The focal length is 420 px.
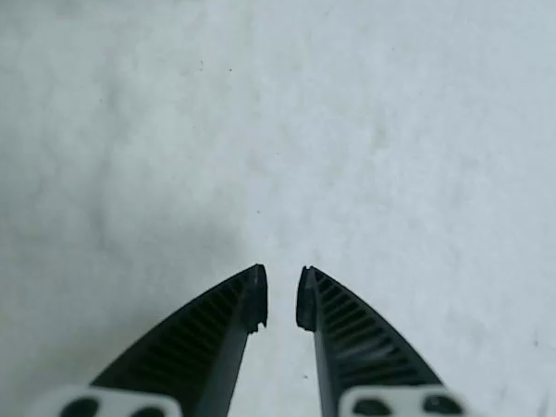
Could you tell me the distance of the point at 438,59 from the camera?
196mm

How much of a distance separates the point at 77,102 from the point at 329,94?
3.71 inches

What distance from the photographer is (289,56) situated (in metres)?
0.170

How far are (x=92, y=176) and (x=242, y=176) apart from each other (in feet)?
0.163

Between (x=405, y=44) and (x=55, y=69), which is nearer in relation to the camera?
(x=55, y=69)

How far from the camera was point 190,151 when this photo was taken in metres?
0.149

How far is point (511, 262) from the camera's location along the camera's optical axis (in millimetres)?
185

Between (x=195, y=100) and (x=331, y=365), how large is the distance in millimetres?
106

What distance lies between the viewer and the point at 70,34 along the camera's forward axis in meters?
0.144

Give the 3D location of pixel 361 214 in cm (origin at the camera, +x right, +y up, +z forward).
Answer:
(3.3, -0.3, 16.6)

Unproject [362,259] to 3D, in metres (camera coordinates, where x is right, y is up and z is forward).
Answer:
(0.033, -0.020, 0.162)

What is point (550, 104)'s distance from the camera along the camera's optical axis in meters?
0.215

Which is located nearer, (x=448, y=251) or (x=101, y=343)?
(x=101, y=343)

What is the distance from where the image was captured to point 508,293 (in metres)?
0.181

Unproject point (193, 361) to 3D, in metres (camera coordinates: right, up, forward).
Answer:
(-0.018, -0.033, 0.090)

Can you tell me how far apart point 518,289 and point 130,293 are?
16.1 cm

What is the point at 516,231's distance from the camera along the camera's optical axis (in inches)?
7.46

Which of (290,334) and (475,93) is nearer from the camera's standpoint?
(290,334)

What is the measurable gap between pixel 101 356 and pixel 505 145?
192 millimetres

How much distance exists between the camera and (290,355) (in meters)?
0.145

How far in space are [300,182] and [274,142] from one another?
0.018m
